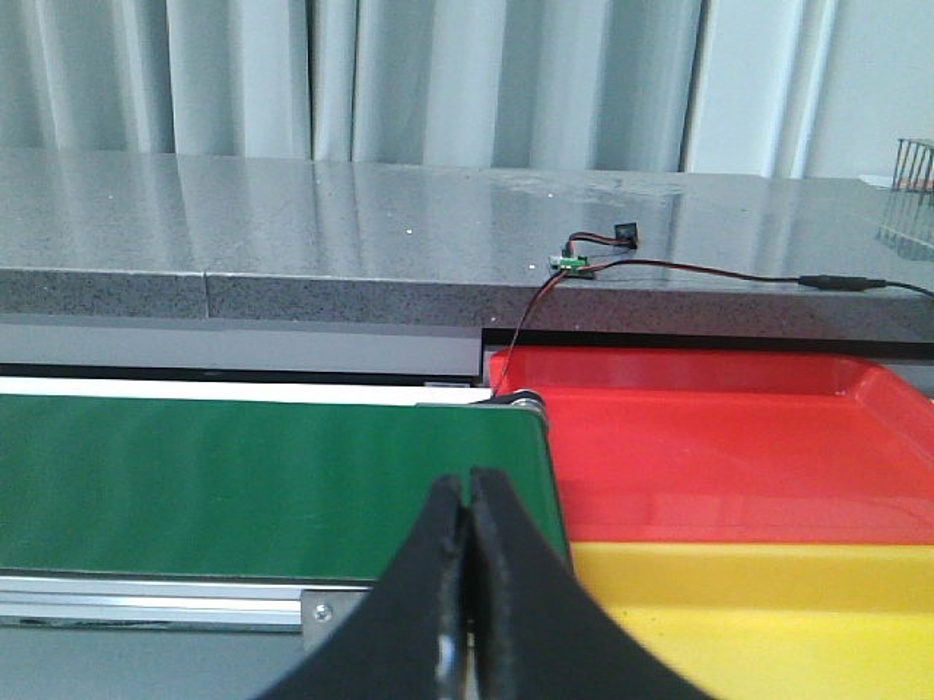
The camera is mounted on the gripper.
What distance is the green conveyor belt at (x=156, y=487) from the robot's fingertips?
0.274 m.
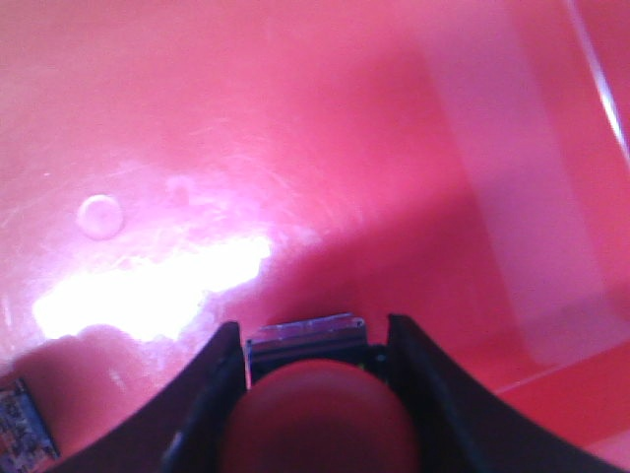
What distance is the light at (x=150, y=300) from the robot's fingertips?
0.080 m.
